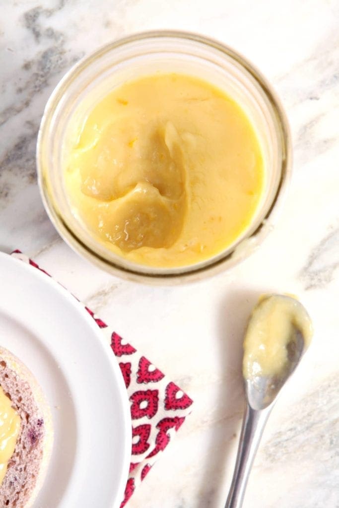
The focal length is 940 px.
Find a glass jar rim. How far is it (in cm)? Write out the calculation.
Pixel: (185, 270)
Endpoints: (152, 282), (187, 32)
Apparent span = sqrt((187 - 152)^2 + (282 - 32)^2) = 252 px
Actual span ≈ 8.6 cm
Distance from the camera = focal length * actual span / apparent span = 940 * 8.6 / 252 = 32.1 cm
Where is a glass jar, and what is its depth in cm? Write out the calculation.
Pixel: (148, 63)
Endpoints: (38, 159), (284, 116)
Apparent span = sqrt((284 - 38)^2 + (159 - 116)^2) = 250 px
Actual span ≈ 8.6 cm
Distance from the camera = focal length * actual span / apparent span = 940 * 8.6 / 250 = 32.3 cm
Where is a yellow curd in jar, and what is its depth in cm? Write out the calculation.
Pixel: (165, 171)
Endpoints: (64, 180), (262, 162)
Apparent span = sqrt((262 - 64)^2 + (180 - 162)^2) = 199 px
Actual span ≈ 6.9 cm
Distance from the camera = focal length * actual span / apparent span = 940 * 6.9 / 199 = 32.6 cm
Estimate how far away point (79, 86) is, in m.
0.330
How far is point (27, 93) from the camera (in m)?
0.371
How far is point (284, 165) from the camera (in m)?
0.318
